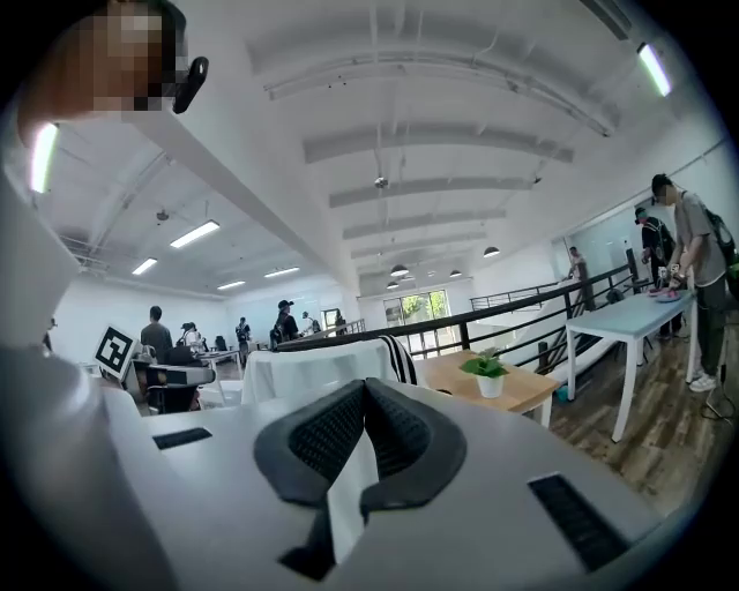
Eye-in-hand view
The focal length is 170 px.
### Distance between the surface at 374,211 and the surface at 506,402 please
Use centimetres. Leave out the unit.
464

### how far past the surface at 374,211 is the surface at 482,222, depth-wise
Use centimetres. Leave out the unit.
77

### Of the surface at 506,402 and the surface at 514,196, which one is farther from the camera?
surface at 514,196

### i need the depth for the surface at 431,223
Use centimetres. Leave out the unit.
492

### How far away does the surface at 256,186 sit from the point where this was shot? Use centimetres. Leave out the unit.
115

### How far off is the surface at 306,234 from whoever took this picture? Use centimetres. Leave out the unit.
224

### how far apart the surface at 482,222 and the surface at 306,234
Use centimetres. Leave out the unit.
579

